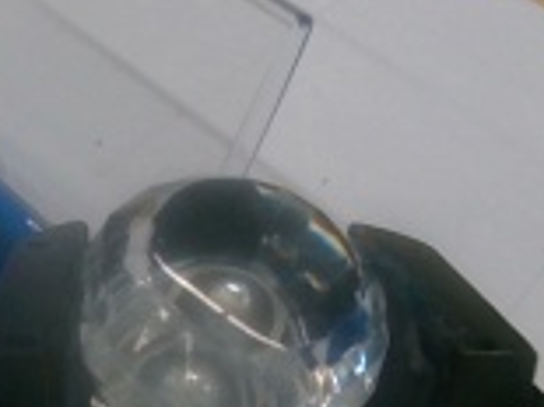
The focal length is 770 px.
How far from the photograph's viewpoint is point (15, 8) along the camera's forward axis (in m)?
0.280

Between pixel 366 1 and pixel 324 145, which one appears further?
pixel 366 1

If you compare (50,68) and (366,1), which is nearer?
(50,68)

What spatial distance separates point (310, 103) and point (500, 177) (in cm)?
6.8

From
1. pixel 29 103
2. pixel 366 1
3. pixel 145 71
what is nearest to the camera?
pixel 29 103

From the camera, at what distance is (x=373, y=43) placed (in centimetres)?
30.3

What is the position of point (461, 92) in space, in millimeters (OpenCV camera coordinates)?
(67, -39, 294)

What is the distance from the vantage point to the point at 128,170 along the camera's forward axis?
0.239 meters

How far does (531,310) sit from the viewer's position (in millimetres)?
236

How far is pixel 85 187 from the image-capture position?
232mm

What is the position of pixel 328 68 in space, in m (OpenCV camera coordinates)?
(0.019, -0.049, 0.289)

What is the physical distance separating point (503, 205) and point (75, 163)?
13.8 cm

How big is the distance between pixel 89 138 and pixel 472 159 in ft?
0.421

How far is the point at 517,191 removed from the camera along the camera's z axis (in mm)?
267

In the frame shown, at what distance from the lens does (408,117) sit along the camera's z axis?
28.0 cm

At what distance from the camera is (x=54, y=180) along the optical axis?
0.231 meters

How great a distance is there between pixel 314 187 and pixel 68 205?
78mm
